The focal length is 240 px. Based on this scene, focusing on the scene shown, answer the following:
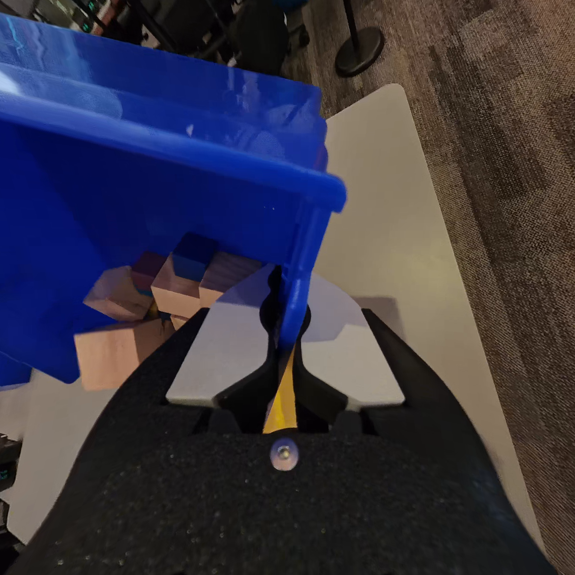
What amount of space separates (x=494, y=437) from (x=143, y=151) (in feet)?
1.019

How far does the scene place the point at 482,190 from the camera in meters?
0.837

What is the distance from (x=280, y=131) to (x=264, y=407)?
82 mm

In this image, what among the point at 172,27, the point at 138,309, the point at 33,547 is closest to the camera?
the point at 33,547

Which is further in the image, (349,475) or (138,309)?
(138,309)

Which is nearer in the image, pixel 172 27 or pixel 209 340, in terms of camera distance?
pixel 209 340

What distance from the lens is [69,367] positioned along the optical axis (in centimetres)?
22.3

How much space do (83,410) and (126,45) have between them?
2.556ft

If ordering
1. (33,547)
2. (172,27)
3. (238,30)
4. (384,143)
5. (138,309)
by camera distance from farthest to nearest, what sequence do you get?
(172,27)
(238,30)
(384,143)
(138,309)
(33,547)

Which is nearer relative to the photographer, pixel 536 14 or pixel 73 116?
pixel 73 116

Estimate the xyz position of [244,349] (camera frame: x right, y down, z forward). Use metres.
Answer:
(-0.014, 0.020, 0.077)

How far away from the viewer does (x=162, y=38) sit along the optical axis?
3.654 ft

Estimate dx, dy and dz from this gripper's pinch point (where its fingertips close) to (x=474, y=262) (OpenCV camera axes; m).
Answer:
(0.629, -0.073, 0.668)

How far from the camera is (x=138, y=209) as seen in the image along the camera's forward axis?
0.568ft

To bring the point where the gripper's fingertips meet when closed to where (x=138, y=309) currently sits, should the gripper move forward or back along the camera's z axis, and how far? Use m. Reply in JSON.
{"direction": "forward", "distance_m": 0.063}

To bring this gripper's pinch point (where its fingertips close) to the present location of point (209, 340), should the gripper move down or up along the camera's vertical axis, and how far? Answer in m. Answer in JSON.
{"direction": "down", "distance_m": 0.028}

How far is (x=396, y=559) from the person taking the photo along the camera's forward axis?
3.7 cm

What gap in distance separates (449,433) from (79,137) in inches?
4.27

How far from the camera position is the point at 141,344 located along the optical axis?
7.95 inches

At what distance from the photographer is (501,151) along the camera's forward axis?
83.1 cm

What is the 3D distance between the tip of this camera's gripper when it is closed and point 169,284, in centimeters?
9.2

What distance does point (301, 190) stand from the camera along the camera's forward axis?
0.054 metres

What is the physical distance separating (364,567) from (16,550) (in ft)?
5.957

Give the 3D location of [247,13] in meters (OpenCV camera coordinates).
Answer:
(-0.162, -1.111, 0.977)

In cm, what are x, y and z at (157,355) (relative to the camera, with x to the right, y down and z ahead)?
(-4.0, 2.1, 7.5)

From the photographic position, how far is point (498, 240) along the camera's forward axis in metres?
0.789

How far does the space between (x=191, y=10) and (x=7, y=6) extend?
207.1 cm
